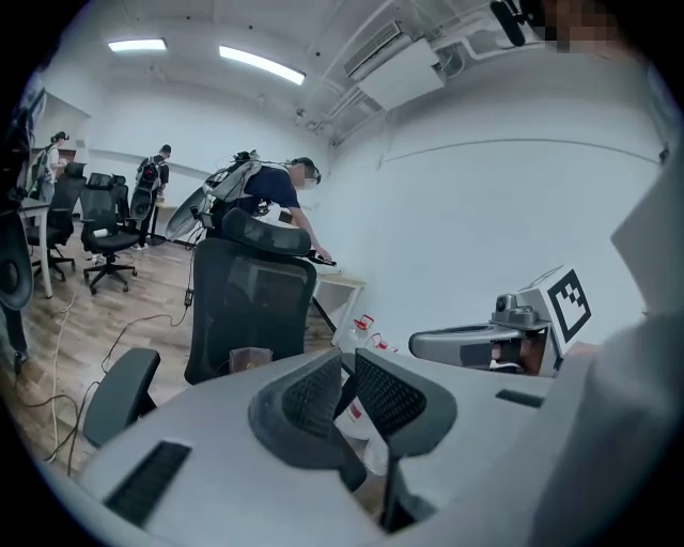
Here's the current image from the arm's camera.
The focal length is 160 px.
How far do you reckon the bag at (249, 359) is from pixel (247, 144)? 347.9 cm
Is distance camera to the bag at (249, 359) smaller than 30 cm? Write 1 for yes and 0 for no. 0
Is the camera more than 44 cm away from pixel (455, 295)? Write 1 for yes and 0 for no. 1
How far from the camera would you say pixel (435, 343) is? 12.8 cm
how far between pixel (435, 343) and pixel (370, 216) 172.2 cm
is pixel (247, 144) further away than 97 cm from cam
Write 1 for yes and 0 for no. 1
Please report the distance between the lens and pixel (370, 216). 170.0 cm
